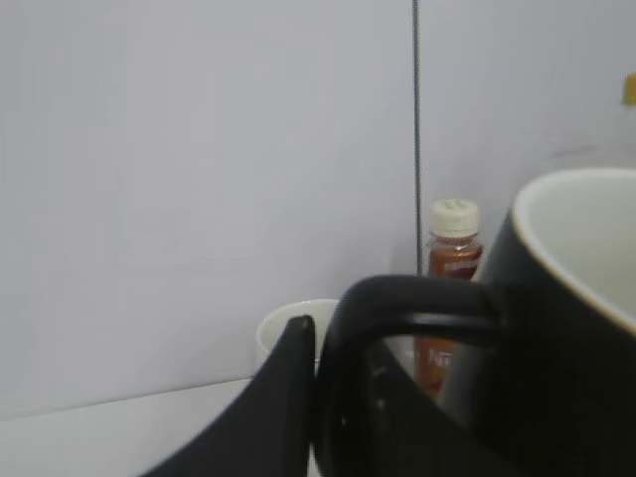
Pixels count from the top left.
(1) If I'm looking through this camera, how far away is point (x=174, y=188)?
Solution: Around 38.1 cm.
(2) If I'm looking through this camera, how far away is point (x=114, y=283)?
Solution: Around 39.5 cm.
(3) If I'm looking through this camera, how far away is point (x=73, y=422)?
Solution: Around 39.8 cm.
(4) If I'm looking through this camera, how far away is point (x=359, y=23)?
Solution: Around 36.9 cm.
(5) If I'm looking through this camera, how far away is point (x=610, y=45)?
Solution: Around 40.8 cm.
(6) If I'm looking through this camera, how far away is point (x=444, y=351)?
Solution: Around 33.7 cm.
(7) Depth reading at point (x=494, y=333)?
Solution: Around 8.5 cm.
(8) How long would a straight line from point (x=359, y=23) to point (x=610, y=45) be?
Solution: Around 21.5 cm.
